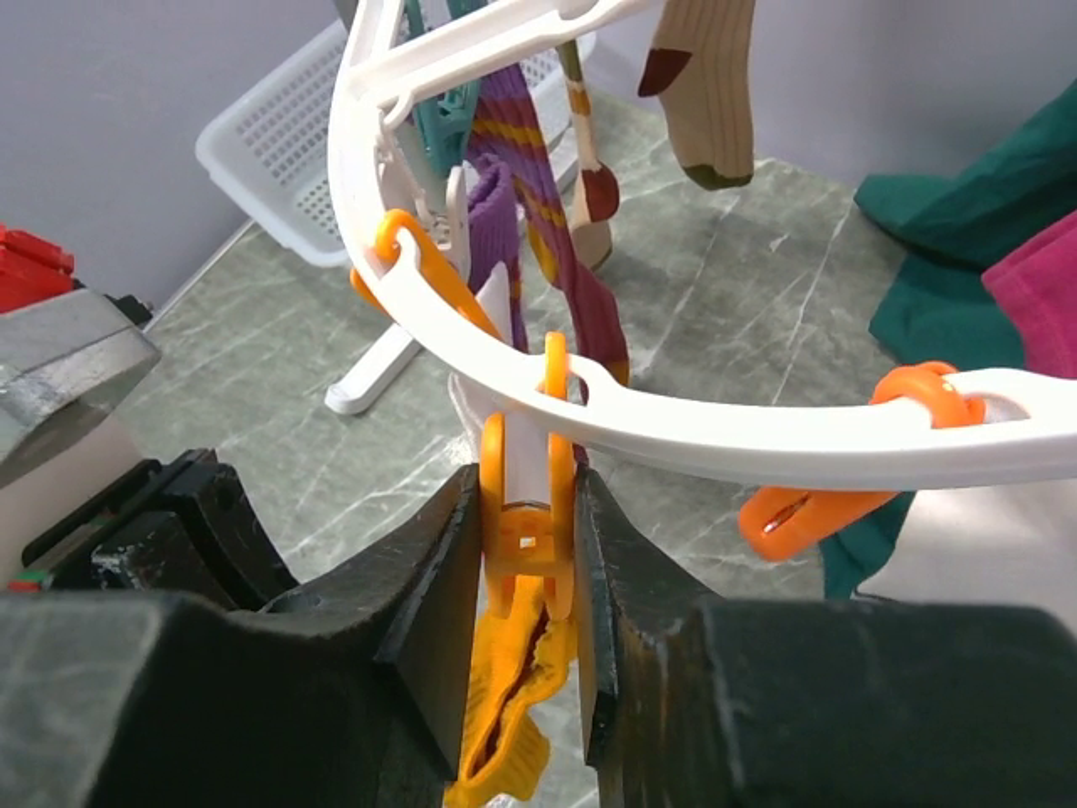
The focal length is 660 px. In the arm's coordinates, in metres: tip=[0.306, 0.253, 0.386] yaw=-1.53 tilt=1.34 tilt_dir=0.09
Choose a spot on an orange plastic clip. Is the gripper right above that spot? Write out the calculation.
Orange plastic clip: at (435, 268)
Where the gripper would land: (527, 482)
Gap right in the image ≈ -0.021 m
Gap up in the image ≈ 0.052 m
Image right, in the arm's axes = (cos(yaw), sin(yaw)) = (cos(-1.53), sin(-1.53)) = (0.041, -0.999)
Image up, in the arm's axes = (-sin(yaw), cos(yaw)) = (0.999, 0.041)
Move = gap right × image right + gap up × image up = -0.021 × (0.041, -0.999) + 0.052 × (0.999, 0.041) = (0.051, 0.023) m
Goal = tip + move = (0.306, 0.253) + (0.051, 0.023) = (0.357, 0.276) m
Distance to move = √(0.051² + 0.023²) = 0.056 m
Lined up (within 0.02 m)? 0.056 ≥ 0.02, so no
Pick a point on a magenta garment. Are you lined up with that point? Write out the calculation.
Magenta garment: at (1030, 285)
Where the gripper would land: (527, 482)
Gap right in the image ≈ 0.228 m
Gap up in the image ≈ 0.163 m
Image right, in the arm's axes = (cos(yaw), sin(yaw)) = (cos(-1.53), sin(-1.53)) = (0.041, -0.999)
Image up, in the arm's axes = (-sin(yaw), cos(yaw)) = (0.999, 0.041)
Move = gap right × image right + gap up × image up = 0.228 × (0.041, -0.999) + 0.163 × (0.999, 0.041) = (0.172, -0.221) m
Goal = tip + move = (0.306, 0.253) + (0.172, -0.221) = (0.478, 0.032) m
Distance to move = √(0.172² + (-0.221)²) = 0.280 m
Lined up (within 0.02 m)? 0.280 ≥ 0.02, so no
